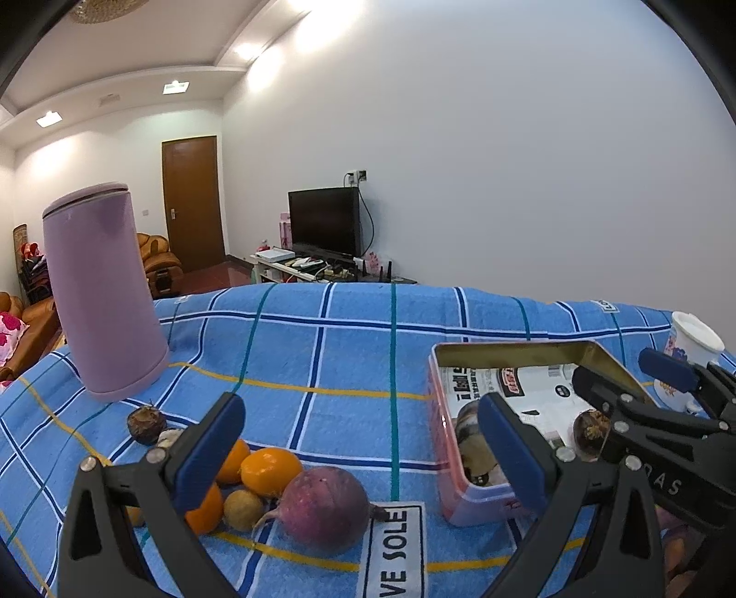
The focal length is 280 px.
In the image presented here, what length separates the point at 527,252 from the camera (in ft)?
3.595

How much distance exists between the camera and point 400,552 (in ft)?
0.384

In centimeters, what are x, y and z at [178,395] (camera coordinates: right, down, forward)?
(-18.7, 8.3, 23.8)

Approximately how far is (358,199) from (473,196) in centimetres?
70.0

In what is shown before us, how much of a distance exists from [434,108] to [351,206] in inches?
30.64

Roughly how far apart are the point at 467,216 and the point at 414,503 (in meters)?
1.368

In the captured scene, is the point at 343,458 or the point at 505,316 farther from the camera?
the point at 505,316

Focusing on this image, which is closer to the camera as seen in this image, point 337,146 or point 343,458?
point 343,458

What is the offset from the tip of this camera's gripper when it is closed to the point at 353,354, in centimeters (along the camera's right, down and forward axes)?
(-0.7, 0.6, 15.8)

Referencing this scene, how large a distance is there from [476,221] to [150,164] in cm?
424.4

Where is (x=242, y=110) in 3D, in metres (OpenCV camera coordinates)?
(-1.493, -2.601, 2.649)

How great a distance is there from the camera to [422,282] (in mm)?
1594

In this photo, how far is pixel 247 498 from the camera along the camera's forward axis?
13.2 centimetres

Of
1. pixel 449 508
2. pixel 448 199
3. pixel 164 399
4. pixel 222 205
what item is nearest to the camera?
pixel 449 508

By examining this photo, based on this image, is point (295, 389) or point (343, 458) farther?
point (295, 389)

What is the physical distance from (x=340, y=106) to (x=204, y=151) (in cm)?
295.1

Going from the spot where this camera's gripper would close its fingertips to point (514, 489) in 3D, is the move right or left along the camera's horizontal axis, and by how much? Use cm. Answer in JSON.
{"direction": "right", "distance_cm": 5.0}

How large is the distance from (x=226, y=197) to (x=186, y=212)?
657mm

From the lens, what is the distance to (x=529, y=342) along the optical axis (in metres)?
0.244

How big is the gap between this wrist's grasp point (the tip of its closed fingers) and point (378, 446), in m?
0.095

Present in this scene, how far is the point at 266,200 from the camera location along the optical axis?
2685mm

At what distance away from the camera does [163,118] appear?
2597mm

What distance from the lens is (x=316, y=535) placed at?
104 millimetres

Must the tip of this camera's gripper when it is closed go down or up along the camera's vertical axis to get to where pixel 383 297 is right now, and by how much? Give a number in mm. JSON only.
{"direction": "up", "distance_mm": 54}

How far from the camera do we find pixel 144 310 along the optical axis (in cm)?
25.5

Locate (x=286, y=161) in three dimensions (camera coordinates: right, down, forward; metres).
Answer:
(-0.673, -1.406, 2.236)

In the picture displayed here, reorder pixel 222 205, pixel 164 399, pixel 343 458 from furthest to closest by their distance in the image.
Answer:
pixel 222 205
pixel 164 399
pixel 343 458
